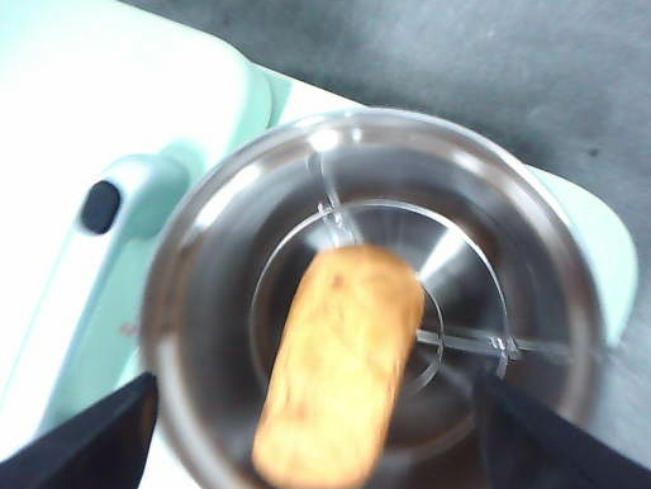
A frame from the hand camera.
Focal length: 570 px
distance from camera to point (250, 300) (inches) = 8.4
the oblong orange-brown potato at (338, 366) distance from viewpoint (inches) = 7.5
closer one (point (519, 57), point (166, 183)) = point (166, 183)
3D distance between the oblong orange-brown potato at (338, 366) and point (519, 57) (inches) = 8.5
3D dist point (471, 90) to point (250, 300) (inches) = 7.3
